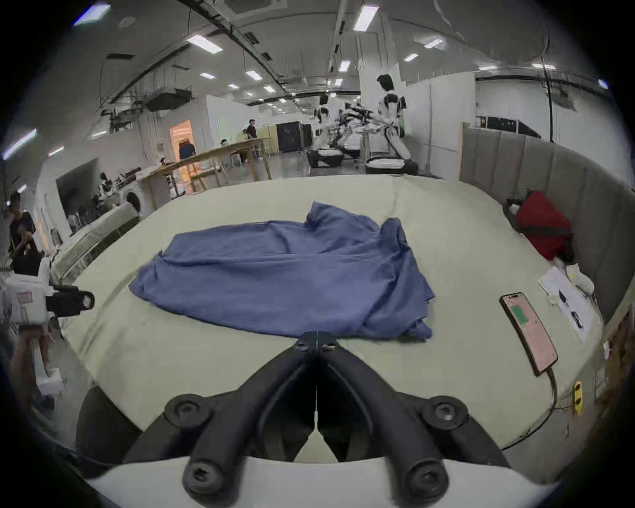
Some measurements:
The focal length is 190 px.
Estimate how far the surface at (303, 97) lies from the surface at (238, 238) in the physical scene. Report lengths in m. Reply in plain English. The estimated distance from the surface at (303, 97) to the surface at (238, 238) is 8.28 meters.
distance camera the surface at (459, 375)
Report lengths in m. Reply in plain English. In this image, the depth of the surface at (459, 375) is roughly 0.15 meters.
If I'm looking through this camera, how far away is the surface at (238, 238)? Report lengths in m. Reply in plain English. From the look of it, the surface at (238, 238) is 0.44 meters from the camera.
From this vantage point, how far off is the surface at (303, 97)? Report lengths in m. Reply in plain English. The estimated depth of the surface at (303, 97) from the camera is 5.83 meters.
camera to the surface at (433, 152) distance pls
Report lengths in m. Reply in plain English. The picture puts the surface at (433, 152) at a depth of 2.42 meters.
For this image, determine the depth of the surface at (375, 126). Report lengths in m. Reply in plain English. Looking through the camera, the surface at (375, 126) is about 3.04 meters away.
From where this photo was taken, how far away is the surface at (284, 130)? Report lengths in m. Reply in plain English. The depth of the surface at (284, 130) is 6.61 meters.
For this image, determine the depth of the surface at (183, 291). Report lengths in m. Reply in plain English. Relative to the camera, the surface at (183, 291) sits at a depth of 0.30 meters.
